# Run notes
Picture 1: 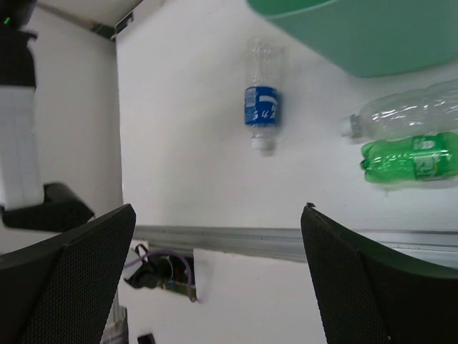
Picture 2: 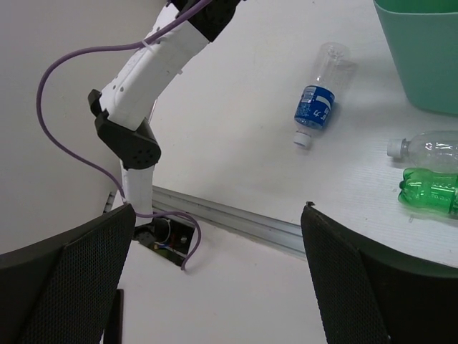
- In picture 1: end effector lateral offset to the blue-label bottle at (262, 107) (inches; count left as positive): -2.6
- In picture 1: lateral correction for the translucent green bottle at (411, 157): right
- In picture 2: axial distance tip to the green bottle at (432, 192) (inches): 6.1
